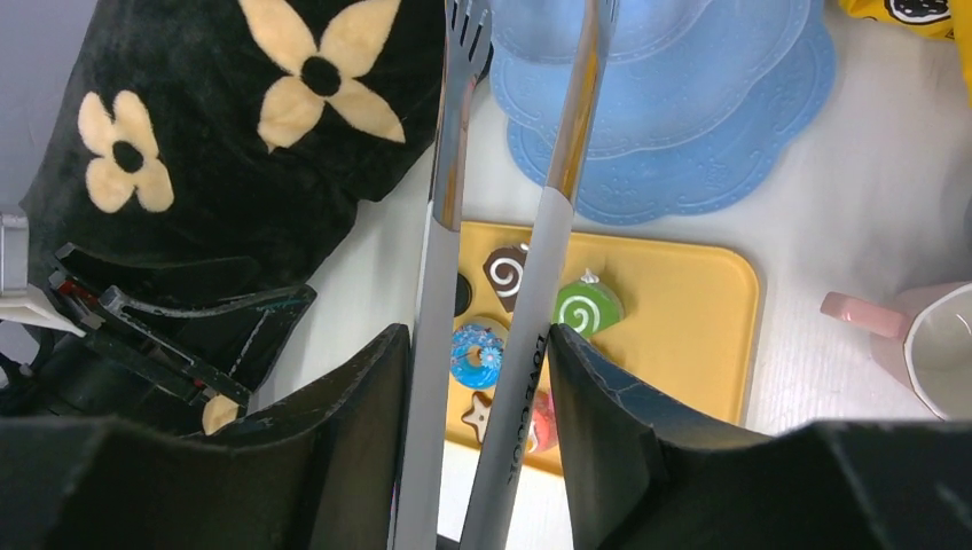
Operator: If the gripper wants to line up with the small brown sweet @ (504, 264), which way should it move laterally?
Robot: right
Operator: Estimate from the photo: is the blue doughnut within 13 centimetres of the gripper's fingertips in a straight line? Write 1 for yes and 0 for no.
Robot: 0
